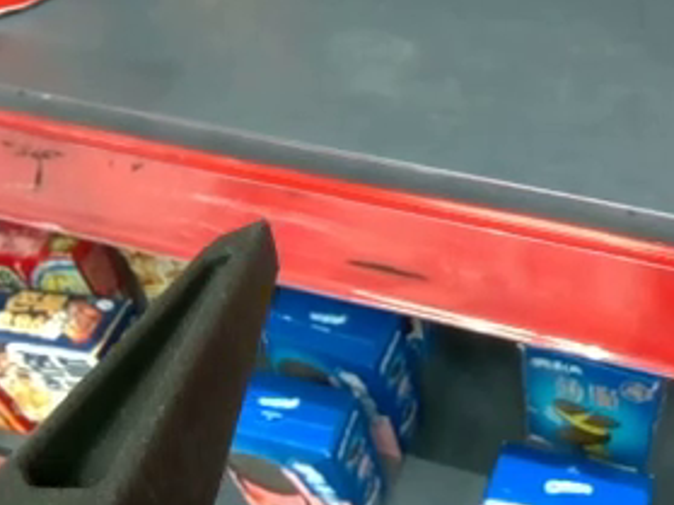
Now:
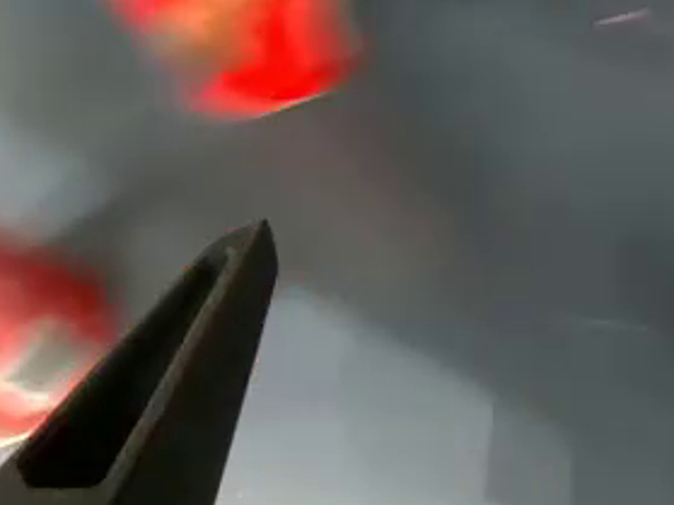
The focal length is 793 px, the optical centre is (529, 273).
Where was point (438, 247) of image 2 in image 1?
out of view
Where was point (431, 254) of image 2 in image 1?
out of view
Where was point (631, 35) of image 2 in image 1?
out of view
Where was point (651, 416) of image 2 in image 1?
out of view
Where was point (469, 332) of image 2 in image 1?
out of view
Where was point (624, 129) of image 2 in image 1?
out of view
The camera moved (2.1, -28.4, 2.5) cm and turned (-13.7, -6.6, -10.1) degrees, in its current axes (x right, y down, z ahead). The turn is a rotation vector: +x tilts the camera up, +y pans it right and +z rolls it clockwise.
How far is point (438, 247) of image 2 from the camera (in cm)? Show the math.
Same point in image 1: out of view, so can't triangulate
Depth by eye ≈ 31.7 cm
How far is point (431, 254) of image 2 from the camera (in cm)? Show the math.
Same point in image 1: out of view, so can't triangulate
Depth by eye ≈ 31.6 cm
